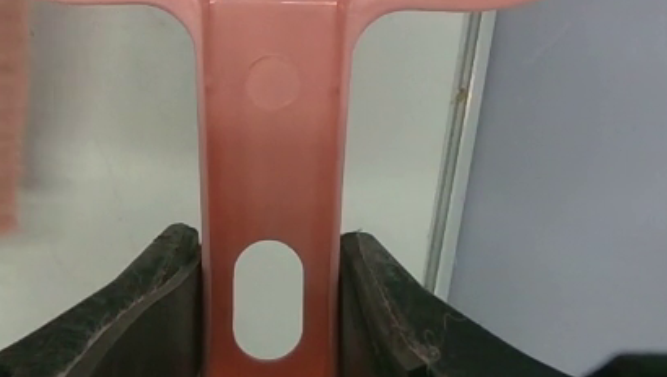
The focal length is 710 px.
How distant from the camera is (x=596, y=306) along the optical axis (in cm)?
37.7

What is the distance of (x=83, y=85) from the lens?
0.323 m

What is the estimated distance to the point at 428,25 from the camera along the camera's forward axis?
15.84 inches

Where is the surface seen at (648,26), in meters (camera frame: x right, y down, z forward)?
(0.157, -0.082, 0.361)

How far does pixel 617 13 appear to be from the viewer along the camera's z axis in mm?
379

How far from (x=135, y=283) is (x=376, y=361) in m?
0.042

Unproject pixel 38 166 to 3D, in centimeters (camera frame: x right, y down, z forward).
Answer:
(-13.7, -1.0, 31.9)

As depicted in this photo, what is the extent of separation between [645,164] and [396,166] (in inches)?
4.99

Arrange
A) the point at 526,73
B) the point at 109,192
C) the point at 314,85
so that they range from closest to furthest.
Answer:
1. the point at 314,85
2. the point at 109,192
3. the point at 526,73

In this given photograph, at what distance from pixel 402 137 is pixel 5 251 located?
0.217 metres

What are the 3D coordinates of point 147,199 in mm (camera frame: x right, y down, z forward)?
(-92, 5, 343)

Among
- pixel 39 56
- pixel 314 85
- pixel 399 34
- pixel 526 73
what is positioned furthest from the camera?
pixel 526 73

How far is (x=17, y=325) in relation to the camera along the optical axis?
32.3 centimetres

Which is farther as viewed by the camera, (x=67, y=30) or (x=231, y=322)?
(x=67, y=30)

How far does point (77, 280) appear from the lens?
13.12 inches

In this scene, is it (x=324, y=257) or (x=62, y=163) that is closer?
(x=324, y=257)

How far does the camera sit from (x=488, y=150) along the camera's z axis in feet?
1.456

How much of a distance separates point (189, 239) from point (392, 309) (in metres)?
0.045

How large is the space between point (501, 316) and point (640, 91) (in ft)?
0.507

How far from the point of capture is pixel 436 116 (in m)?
0.413

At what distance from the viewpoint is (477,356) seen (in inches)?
3.12

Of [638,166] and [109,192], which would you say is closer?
[109,192]

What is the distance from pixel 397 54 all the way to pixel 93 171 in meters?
0.177
